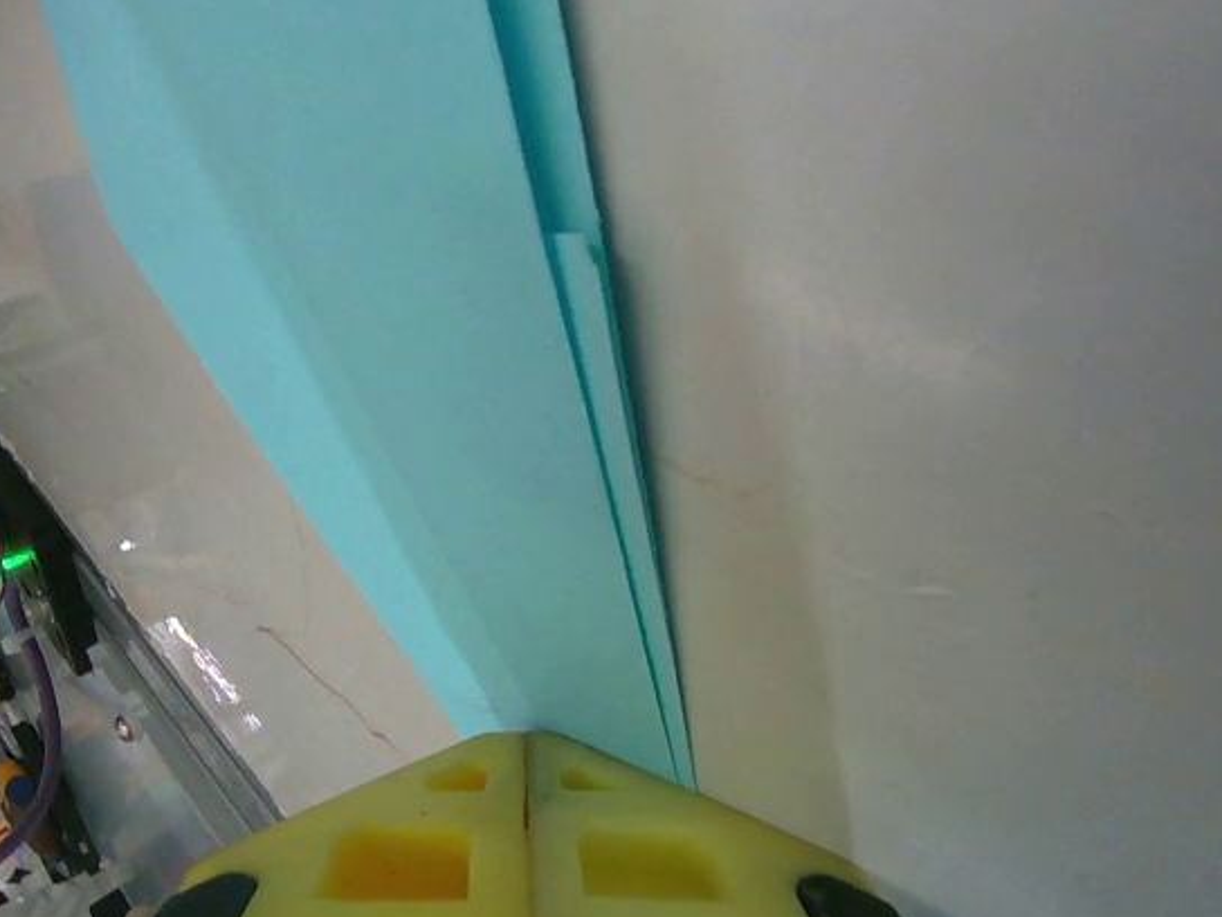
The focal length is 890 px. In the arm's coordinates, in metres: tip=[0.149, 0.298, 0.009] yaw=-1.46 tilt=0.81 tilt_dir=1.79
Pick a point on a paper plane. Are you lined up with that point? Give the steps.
Paper plane: pixel (387, 327)
Spot straight below the gripper: (545, 764)
Error right in the image: about -0.020 m
Error up in the image: about 0.046 m
Image right, in the arm's axes = (cos(yaw), sin(yaw)) = (cos(-1.46), sin(-1.46)) = (0.111, -0.994)
Image up, in the arm's axes = (-sin(yaw), cos(yaw)) = (0.994, 0.111)
Move = error right * image right + error up * image up = -0.020 * (0.111, -0.994) + 0.046 * (0.994, 0.111) = (0.044, 0.025) m
Goal = tip + move = (0.149, 0.298) + (0.044, 0.025) = (0.193, 0.323) m
Distance to move = sqrt(0.044^2 + 0.025^2) = 0.051 m
Lined up (within 0.02 m)? 0.051 >= 0.02, so no
